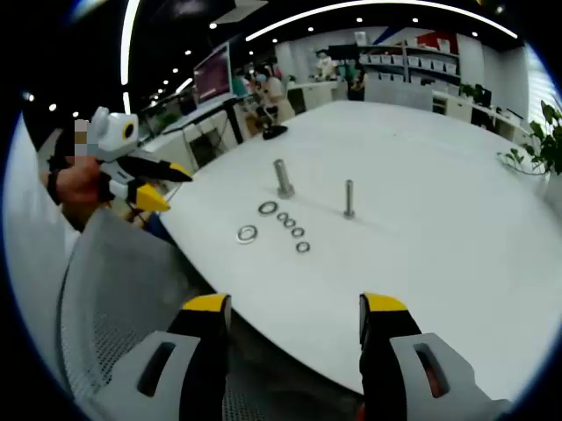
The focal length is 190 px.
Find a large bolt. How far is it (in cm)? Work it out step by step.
Pixel: (283, 178)
Edge pixels: (275, 160), (288, 197)
Span in pixels = √((288 − 275)² + (197 − 160)²) = 39 px
Actual span ≈ 6.9 cm
Depth = focal length × actual span / span in pixels = 190 × 6.9 / 39 = 33.6 cm
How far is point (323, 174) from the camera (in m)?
0.366
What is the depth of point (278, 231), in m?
0.274
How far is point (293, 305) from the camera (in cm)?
18.6
